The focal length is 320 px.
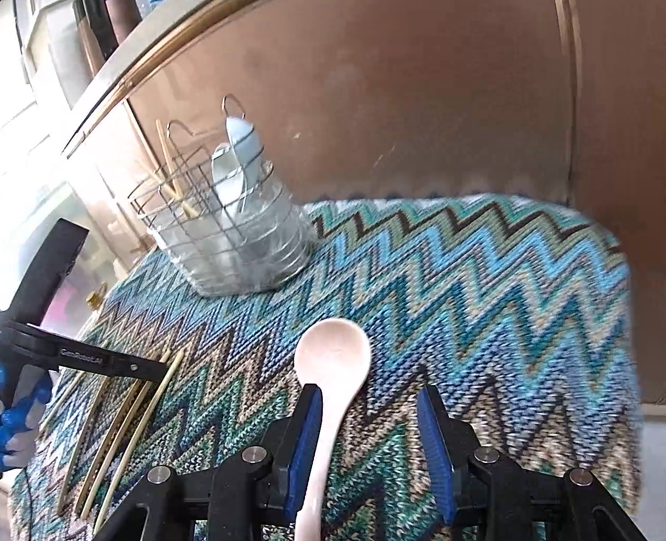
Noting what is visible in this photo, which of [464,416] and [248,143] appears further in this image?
[248,143]

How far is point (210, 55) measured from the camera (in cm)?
29.8

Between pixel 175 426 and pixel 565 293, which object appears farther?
pixel 175 426

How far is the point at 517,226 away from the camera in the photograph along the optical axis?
23.1 cm

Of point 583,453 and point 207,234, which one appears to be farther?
point 207,234

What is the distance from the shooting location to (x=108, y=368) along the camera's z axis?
17.6 centimetres

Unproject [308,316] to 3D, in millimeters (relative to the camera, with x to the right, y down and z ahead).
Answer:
(-19, 35, 244)

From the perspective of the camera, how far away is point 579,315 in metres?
0.154

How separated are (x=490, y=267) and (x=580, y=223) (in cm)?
10.3

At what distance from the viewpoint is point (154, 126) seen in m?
0.415

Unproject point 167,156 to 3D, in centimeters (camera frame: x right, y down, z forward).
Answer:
(-17.0, -12.0, 28.6)

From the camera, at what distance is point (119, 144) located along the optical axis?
47.8cm

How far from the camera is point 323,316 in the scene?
0.235 meters

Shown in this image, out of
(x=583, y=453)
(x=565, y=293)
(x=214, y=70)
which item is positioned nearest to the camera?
(x=583, y=453)

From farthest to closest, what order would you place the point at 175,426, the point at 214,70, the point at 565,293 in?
1. the point at 214,70
2. the point at 175,426
3. the point at 565,293

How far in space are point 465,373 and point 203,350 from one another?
0.212m

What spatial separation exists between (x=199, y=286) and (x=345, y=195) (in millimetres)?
193

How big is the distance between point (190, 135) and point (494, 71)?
385 millimetres

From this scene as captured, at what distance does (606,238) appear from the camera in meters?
0.192

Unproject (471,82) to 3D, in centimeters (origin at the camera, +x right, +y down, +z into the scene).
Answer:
(11.2, -16.7, 22.6)

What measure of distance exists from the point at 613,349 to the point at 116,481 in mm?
375

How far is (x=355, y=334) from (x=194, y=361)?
0.506 feet

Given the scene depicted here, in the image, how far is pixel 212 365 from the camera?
243mm
